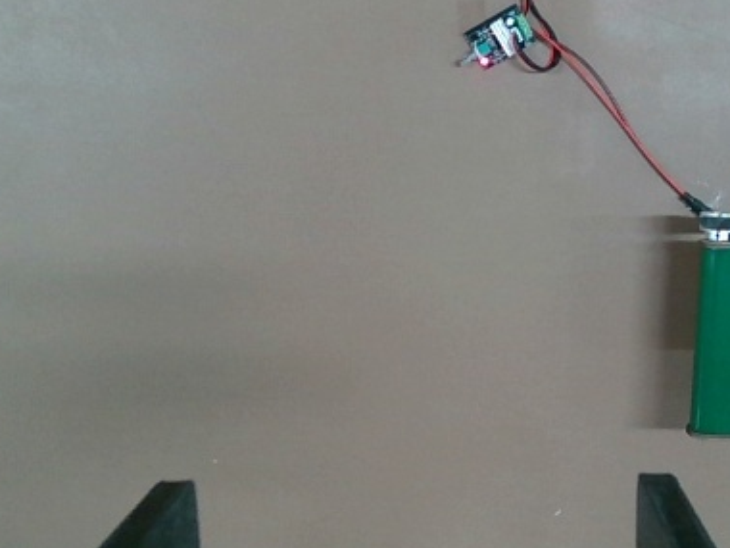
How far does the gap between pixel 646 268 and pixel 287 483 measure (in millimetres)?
366

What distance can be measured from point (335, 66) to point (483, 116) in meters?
0.129

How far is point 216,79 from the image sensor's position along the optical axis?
0.625 metres

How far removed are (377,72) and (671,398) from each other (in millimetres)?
382

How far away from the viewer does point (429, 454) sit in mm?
667

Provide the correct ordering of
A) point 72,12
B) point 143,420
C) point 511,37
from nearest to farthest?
point 511,37 → point 72,12 → point 143,420

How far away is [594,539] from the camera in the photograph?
26.25 inches

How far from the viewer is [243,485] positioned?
2.253ft

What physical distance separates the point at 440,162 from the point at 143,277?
27.0 cm

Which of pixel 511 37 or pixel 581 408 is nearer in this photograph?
pixel 511 37

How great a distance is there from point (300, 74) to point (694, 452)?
477 millimetres

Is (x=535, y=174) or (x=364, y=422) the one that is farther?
(x=364, y=422)

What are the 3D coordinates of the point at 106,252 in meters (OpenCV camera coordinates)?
(-0.214, -0.019, 0.660)

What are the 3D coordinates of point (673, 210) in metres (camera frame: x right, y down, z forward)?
(0.264, -0.053, 0.608)

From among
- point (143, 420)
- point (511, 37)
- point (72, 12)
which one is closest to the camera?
point (511, 37)

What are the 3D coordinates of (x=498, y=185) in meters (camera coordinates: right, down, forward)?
(0.114, -0.075, 0.618)

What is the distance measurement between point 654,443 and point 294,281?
0.347 m

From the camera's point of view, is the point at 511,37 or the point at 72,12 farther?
the point at 72,12

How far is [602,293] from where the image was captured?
627mm

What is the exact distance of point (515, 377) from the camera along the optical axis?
25.47 inches

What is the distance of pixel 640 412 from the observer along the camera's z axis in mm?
642

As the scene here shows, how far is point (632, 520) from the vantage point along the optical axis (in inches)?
26.00

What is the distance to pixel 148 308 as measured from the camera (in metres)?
0.666
